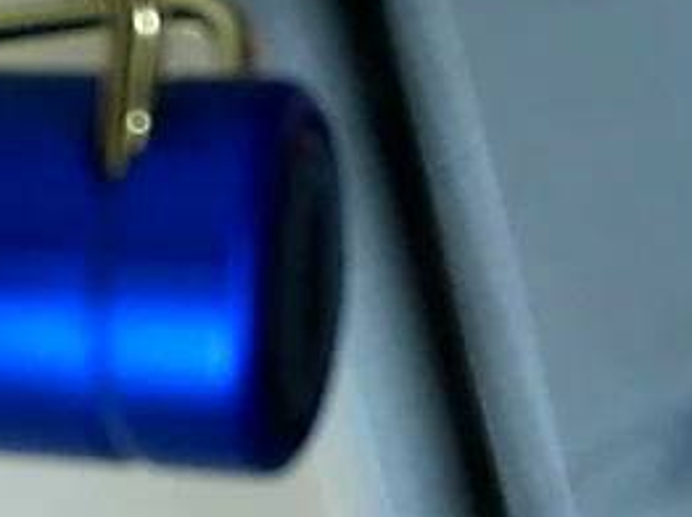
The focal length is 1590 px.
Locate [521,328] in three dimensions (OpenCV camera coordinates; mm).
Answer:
(18, 7, 160)

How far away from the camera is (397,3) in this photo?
0.514 feet

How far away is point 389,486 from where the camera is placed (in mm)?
157

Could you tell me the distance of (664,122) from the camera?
0.16m

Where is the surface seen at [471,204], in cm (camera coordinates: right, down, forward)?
(1.3, -0.5, 15.9)

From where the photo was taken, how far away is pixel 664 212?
0.540 feet

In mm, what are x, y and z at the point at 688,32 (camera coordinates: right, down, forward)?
(37, -24, 164)

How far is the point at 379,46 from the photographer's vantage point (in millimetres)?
156

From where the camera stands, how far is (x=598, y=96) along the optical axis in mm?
161

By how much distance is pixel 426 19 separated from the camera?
0.517ft

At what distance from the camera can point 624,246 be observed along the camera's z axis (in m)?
0.16

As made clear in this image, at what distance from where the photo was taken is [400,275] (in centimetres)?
15.7
